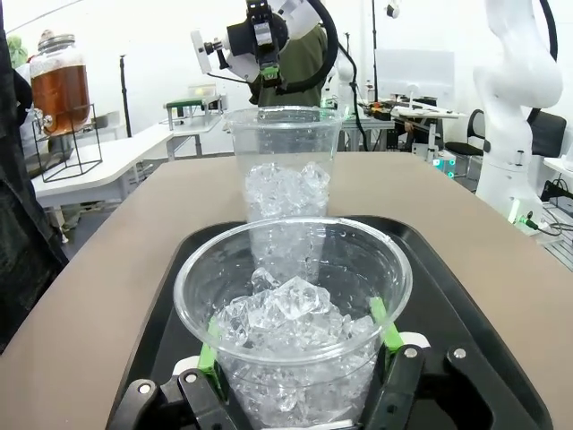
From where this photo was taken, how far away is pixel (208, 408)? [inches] 3.4
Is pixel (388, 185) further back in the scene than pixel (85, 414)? Yep
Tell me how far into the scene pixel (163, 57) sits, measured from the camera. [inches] 119.2
